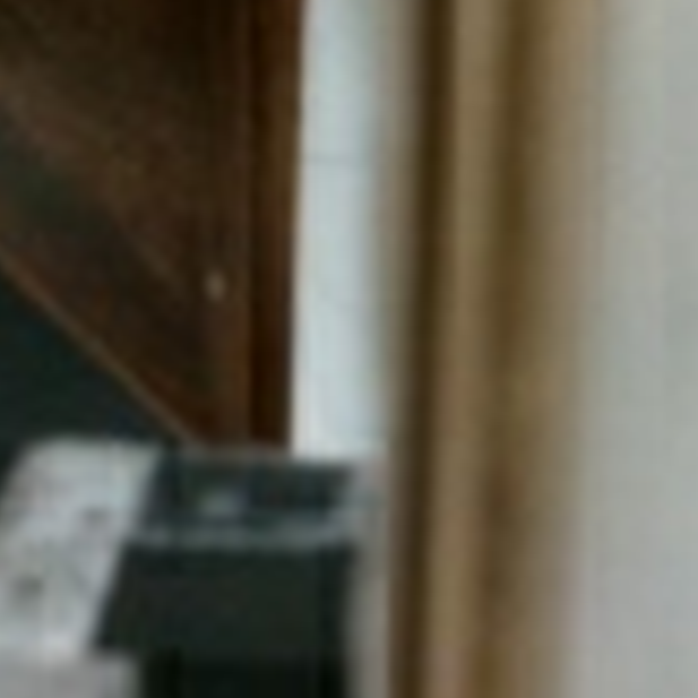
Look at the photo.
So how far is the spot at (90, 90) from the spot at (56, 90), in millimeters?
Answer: 9 millimeters
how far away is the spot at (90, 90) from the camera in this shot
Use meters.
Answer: 0.364 meters
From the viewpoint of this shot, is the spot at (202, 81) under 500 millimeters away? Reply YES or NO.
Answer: YES
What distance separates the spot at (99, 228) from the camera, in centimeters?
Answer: 35.8 centimeters
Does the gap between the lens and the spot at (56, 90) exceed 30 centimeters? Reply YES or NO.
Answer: YES
